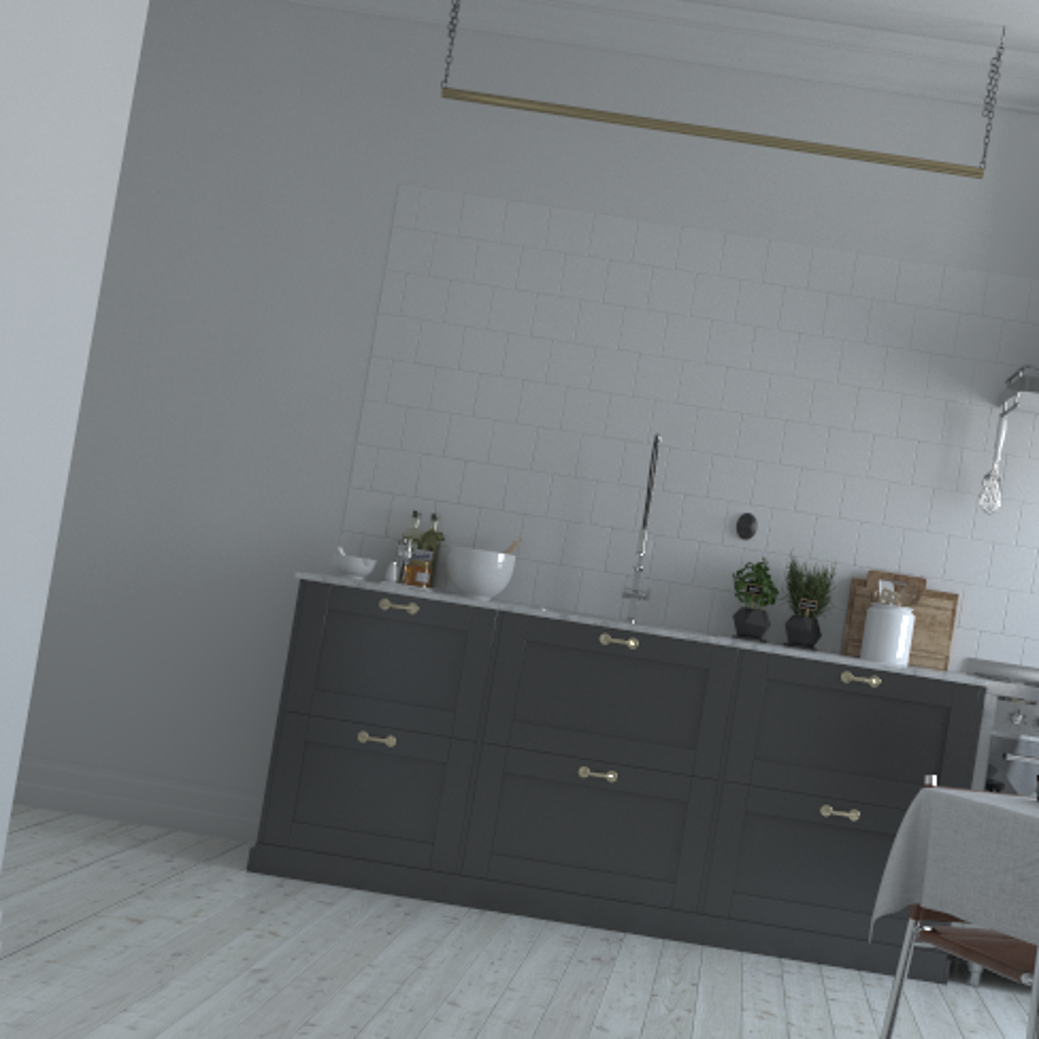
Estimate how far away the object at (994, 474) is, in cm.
695.4
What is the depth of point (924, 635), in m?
7.02
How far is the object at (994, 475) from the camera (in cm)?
698.7
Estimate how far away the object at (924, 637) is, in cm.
697.7
